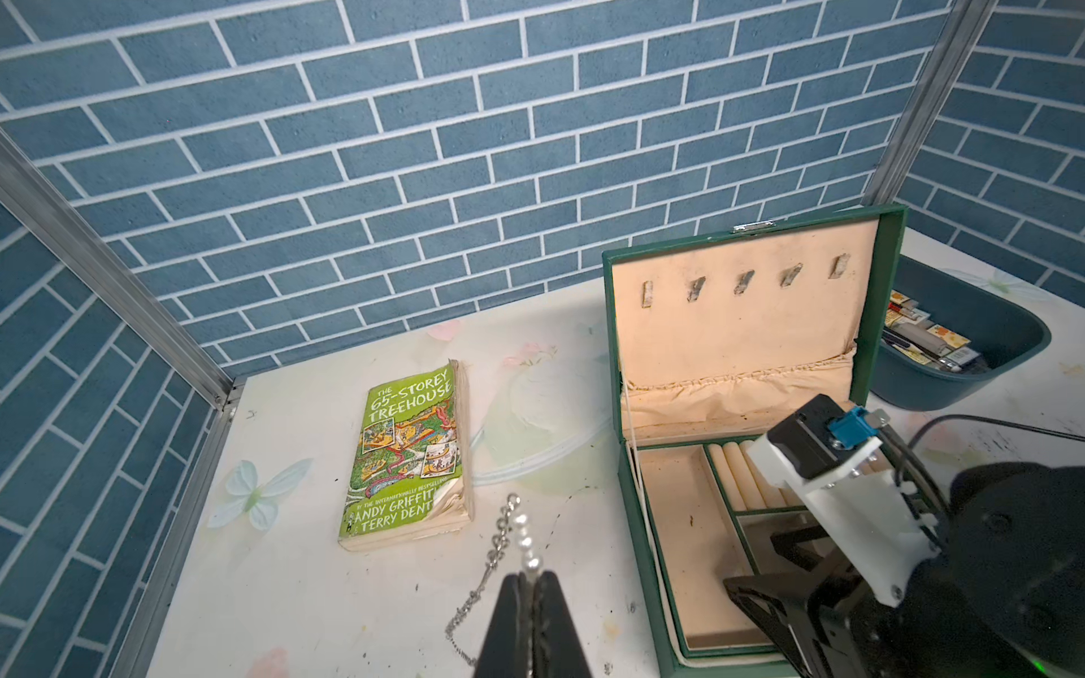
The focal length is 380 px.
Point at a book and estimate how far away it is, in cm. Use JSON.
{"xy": [406, 459], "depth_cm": 41.6}
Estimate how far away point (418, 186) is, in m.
0.51
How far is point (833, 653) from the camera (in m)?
0.19
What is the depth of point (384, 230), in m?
0.54
